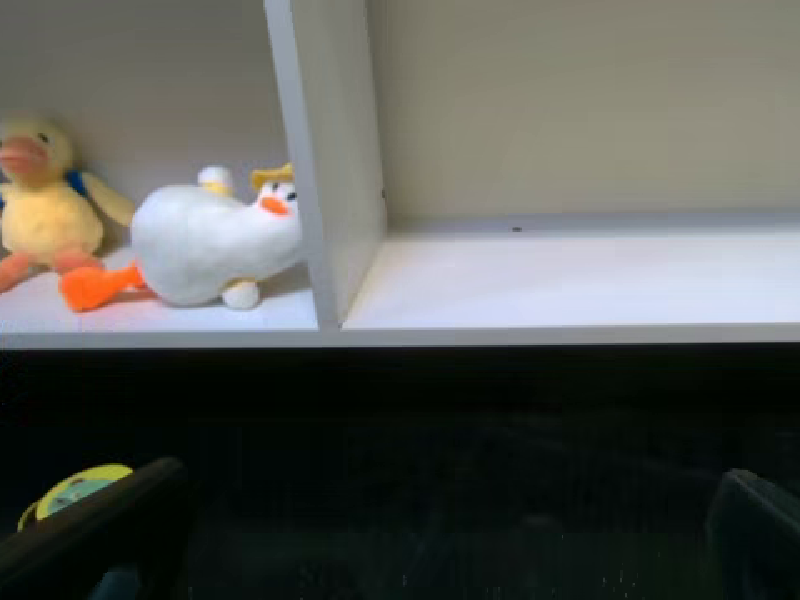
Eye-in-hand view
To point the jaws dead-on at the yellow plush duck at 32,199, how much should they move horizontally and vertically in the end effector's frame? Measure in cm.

left: 31.3cm / down: 4.6cm

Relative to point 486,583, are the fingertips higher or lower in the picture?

higher

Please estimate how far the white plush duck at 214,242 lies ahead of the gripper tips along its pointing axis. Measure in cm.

22.4cm

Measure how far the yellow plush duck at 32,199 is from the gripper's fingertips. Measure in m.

0.441m

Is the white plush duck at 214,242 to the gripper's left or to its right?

left

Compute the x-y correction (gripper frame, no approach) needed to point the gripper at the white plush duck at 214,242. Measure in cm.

left: 14.4cm / down: 4.6cm

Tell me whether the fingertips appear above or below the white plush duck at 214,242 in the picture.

below

